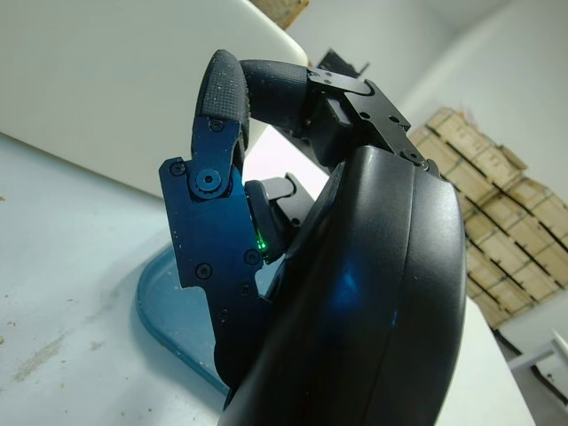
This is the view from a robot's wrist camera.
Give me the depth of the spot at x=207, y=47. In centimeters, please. It's roughly 17.1 cm from the lens.
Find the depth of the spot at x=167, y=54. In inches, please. Roughly 6.7 in.
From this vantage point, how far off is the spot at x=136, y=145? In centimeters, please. I'd estimate 20.4 cm.
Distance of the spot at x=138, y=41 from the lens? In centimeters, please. The camera is 16.2 cm from the spot at x=138, y=41.
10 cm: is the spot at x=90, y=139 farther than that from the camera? Yes
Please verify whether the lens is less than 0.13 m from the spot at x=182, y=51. No
